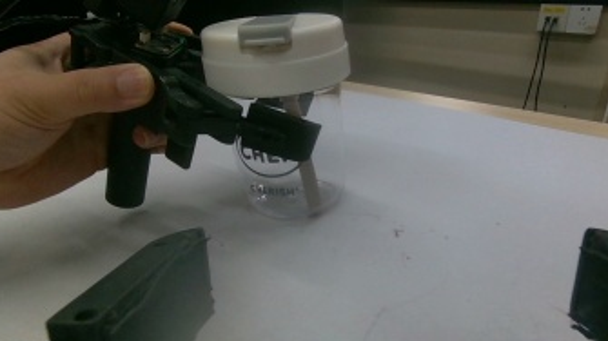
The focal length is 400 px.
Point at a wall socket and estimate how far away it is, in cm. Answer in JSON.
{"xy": [570, 22], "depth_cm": 123.7}
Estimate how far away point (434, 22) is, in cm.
145.4
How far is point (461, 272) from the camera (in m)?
0.210
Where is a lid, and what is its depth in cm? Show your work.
Pixel: (274, 57)
Endpoints: (204, 61), (347, 50)
Size in the image = √((347 - 204)² + (61 - 50)²) = 143 px
Actual size ≈ 7.5 cm
Depth = focal length × actual size / size in the image = 400 × 7.5 / 143 = 21.0 cm
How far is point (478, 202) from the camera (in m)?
0.267
